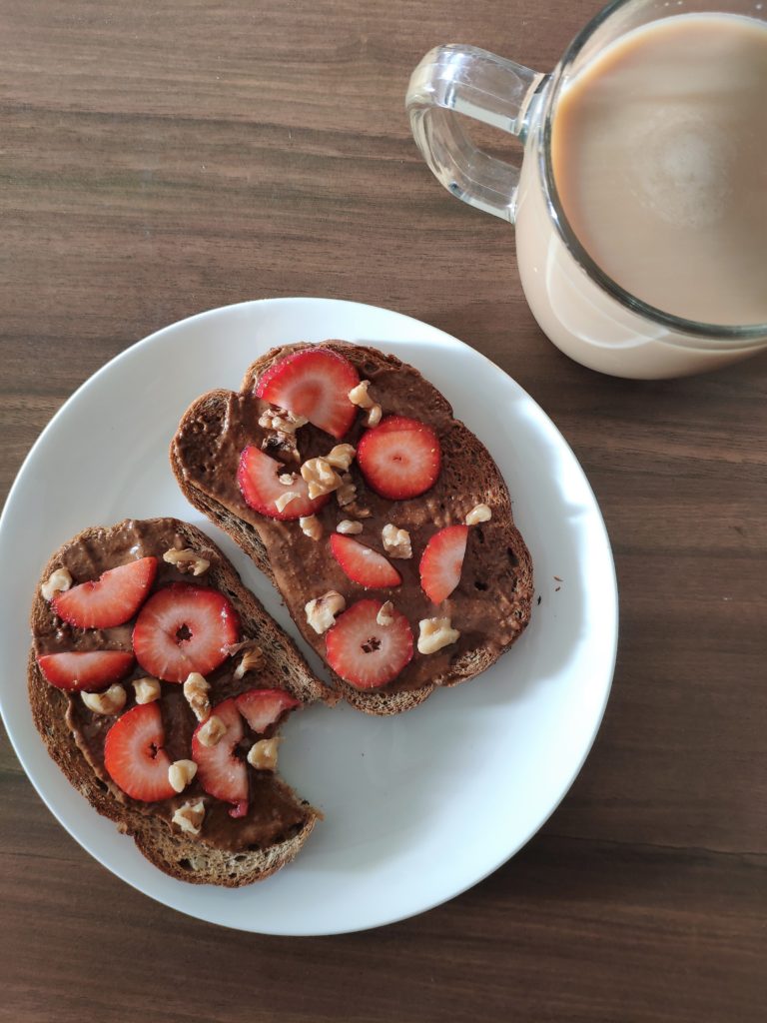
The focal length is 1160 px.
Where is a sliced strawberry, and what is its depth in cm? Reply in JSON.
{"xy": [223, 760], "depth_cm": 37.5}
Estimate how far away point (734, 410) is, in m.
0.405
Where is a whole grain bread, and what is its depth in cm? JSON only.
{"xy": [455, 482], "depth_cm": 38.6}
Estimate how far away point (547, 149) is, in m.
0.315
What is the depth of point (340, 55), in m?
0.409
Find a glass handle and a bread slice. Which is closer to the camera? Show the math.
Glass handle: pixel (480, 102), depth ~ 32.6 cm
Bread slice: pixel (421, 518), depth ~ 38.2 cm
Compare the depths: 32.6 < 38.2
Answer: glass handle
